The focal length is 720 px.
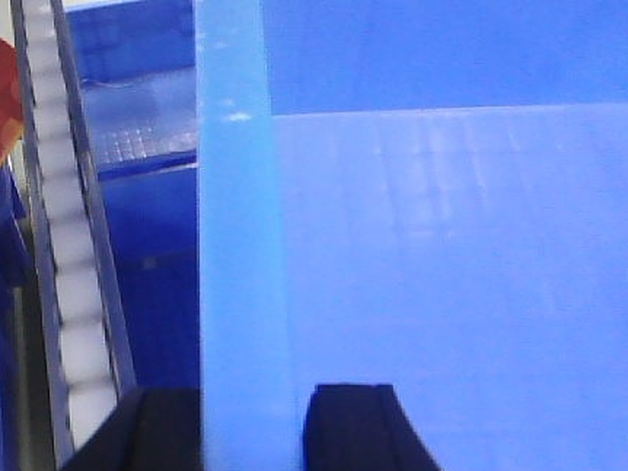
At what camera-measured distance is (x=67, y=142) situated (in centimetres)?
48.1

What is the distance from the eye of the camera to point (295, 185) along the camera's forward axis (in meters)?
0.324

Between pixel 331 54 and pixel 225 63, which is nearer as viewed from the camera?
pixel 225 63

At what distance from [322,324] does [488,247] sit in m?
0.078

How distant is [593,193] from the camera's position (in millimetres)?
333

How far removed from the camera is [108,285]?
0.398 m

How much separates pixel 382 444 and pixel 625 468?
0.220 meters

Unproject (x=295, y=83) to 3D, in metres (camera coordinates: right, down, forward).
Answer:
(-0.008, -0.067, 0.320)

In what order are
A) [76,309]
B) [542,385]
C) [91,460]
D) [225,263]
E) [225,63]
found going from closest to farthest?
[91,460]
[225,263]
[225,63]
[542,385]
[76,309]

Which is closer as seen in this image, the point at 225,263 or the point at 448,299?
the point at 225,263

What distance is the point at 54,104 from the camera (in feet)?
1.676

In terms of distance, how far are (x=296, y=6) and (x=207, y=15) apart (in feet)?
0.429

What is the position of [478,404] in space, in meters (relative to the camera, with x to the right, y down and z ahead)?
(0.061, 0.063, 0.280)

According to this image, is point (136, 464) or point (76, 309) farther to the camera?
point (76, 309)

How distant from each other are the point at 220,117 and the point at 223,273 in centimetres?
3.6

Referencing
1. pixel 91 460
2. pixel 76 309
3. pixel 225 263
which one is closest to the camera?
pixel 91 460

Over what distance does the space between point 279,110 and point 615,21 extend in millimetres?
152

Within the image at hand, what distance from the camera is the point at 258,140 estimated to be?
142mm

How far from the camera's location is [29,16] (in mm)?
584

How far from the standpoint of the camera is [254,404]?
0.347ft

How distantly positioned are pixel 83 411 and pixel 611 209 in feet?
0.867

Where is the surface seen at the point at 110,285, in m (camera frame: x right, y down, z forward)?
(-0.115, 0.028, 0.399)

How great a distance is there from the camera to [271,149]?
144 millimetres
